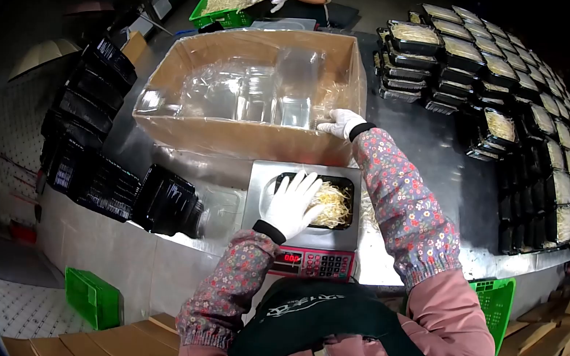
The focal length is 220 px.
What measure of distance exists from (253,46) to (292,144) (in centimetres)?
51.6

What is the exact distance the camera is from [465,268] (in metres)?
0.546

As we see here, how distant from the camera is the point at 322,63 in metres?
0.762

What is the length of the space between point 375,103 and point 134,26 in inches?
134.67

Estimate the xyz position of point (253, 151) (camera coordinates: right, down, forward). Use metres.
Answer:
(-0.091, -0.075, 0.638)

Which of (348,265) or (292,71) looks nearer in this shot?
(348,265)

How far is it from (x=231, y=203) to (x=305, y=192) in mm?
308

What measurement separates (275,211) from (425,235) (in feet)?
0.939

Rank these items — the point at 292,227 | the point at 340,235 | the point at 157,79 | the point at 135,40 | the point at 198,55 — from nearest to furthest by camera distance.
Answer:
the point at 292,227 < the point at 340,235 < the point at 157,79 < the point at 198,55 < the point at 135,40

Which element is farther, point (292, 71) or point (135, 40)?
point (135, 40)

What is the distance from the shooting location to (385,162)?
348 mm

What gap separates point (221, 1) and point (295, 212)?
164.4cm

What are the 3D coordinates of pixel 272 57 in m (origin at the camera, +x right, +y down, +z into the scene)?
(-0.054, -0.493, 0.825)

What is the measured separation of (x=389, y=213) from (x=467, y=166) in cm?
64.7

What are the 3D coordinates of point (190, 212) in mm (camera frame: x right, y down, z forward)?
(-303, 114, 668)

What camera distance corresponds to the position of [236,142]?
0.615 meters

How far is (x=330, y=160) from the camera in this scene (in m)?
0.631

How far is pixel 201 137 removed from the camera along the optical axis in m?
0.634

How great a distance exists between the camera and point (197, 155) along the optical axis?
2.527 feet

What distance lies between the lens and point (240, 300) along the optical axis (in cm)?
34.4

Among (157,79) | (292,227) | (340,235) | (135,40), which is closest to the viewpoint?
(292,227)

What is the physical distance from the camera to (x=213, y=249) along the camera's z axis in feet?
2.123
